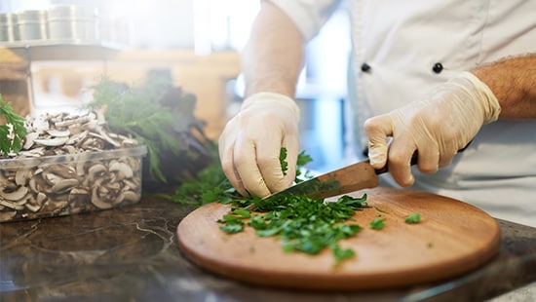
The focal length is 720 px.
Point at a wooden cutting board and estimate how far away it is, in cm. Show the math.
Pixel: (376, 249)
Opposite edges: (186, 255), (496, 238)
Apparent span = √((496 − 186)² + (255 − 238)²) = 310 px
Actual span ≈ 29.5 cm
Distance from the camera = focal length × actual span ÷ apparent span = 720 × 29.5 ÷ 310 = 68.5 cm
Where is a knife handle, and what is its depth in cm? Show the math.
Pixel: (413, 160)
Opposite edges: (375, 170), (472, 140)
Apparent span = √((472 − 375)² + (170 − 140)²) = 102 px
Actual span ≈ 12.2 cm
Distance from the camera = focal length × actual span ÷ apparent span = 720 × 12.2 ÷ 102 = 86.1 cm
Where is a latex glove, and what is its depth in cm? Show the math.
Pixel: (431, 128)
Opposite edges: (370, 162), (492, 93)
Apparent span = √((492 − 370)² + (162 − 93)²) = 140 px
Actual span ≈ 16.5 cm
Distance from the camera = focal length × actual span ÷ apparent span = 720 × 16.5 ÷ 140 = 84.9 cm
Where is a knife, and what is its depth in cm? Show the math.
Pixel: (338, 181)
Opposite edges: (264, 199), (416, 162)
Apparent span = √((416 − 264)² + (199 − 162)²) = 156 px
Actual span ≈ 18.3 cm
Distance from the camera = focal length × actual span ÷ apparent span = 720 × 18.3 ÷ 156 = 84.5 cm
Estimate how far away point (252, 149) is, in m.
0.851
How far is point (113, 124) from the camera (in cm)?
90.3
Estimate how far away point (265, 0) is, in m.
1.115
